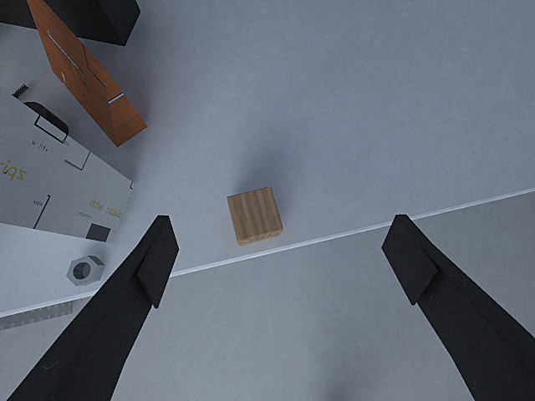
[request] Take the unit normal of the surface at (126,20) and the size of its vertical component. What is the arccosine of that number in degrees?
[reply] 90 deg
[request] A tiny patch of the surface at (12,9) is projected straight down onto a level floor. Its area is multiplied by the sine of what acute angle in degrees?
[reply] 0 deg
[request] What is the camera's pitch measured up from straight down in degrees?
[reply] 16 deg
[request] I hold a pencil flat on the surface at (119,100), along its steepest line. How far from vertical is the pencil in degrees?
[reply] 0 deg
